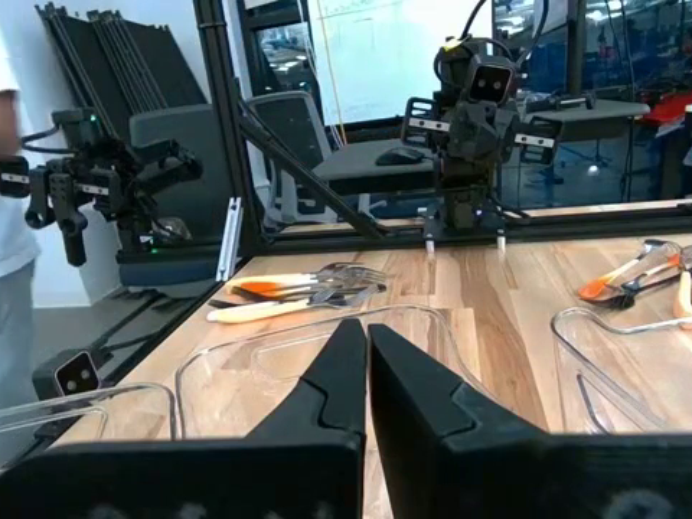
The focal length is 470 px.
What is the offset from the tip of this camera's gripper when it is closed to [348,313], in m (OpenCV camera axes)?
(-0.005, 0.047, 0.457)

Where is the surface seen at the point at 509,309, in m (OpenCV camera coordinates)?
(0.183, 0.056, 0.528)

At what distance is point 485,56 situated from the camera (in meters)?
0.557

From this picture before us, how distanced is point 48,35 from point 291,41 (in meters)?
1.680

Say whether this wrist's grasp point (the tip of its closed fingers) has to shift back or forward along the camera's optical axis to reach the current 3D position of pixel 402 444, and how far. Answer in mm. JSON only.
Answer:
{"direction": "back", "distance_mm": 34}

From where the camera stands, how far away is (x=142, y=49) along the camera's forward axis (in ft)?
9.171

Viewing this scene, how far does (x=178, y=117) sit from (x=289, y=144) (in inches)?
21.25

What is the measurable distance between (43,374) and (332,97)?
3134mm

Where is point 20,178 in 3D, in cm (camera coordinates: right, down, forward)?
(-51.0, -12.8, 70.9)

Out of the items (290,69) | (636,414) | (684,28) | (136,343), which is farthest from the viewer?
(290,69)

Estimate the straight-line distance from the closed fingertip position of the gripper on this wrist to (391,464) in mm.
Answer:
32

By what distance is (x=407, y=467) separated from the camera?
2.89 inches

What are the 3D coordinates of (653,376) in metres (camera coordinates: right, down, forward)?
(0.252, 0.096, 0.388)

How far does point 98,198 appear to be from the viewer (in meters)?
0.797

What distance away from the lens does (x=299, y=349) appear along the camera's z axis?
497 millimetres

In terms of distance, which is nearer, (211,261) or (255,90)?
(211,261)

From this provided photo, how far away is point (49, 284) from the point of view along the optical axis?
295.7 centimetres

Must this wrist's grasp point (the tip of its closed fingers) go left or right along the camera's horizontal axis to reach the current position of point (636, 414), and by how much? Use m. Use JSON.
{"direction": "right", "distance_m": 0.208}

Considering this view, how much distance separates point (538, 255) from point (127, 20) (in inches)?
119.52

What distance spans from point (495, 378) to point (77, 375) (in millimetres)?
382

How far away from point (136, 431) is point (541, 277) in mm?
489

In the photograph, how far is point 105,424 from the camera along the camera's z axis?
405mm

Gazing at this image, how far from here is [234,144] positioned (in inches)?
29.68

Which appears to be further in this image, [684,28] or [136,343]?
[684,28]

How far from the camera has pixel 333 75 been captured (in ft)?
10.559

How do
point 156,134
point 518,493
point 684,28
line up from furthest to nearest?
point 684,28, point 156,134, point 518,493
